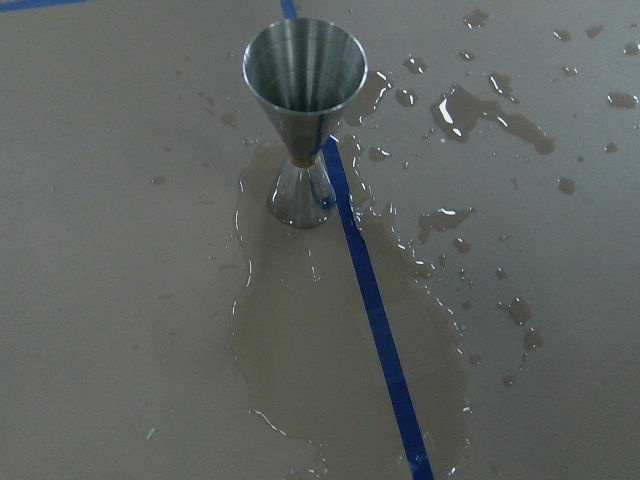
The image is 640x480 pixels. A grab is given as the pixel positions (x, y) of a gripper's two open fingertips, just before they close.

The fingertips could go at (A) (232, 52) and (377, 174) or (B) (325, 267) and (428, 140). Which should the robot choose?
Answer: A

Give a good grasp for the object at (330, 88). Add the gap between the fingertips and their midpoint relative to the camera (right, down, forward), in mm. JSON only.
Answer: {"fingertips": [[224, 106], [384, 112]], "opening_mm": 70, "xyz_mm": [-7, -58, 204]}

